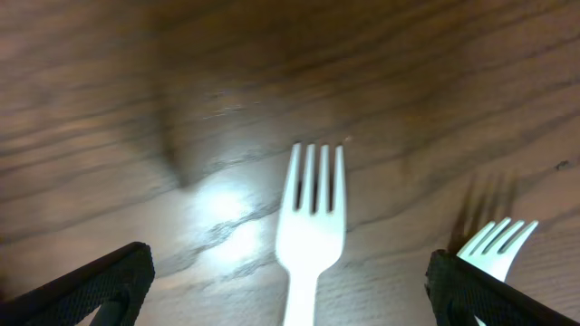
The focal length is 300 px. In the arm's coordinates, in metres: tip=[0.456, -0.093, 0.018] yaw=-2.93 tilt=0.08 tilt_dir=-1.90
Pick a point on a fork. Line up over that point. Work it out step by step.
Fork: at (311, 227)
Going straight down, the gripper lands at: (284, 222)
Offset right in the image: about 0.011 m
Offset up in the image: about -0.001 m
Image right, in the arm's axes = (cos(yaw), sin(yaw)) = (cos(-2.93), sin(-2.93)) = (-0.978, -0.210)
Image up, in the arm's axes = (-sin(yaw), cos(yaw)) = (0.210, -0.978)
Move = offset right * image right + offset up * image up = 0.011 * (-0.978, -0.210) + (-0.001) * (0.210, -0.978) = (-0.011, -0.001) m
New position = tip + move = (0.456, -0.093) + (-0.011, -0.001) = (0.445, -0.094) m
Length of the move = sqrt((-0.011)^2 + (-0.001)^2) = 0.011 m
Lined up already (within 0.02 m)? 0.011 < 0.02, so yes
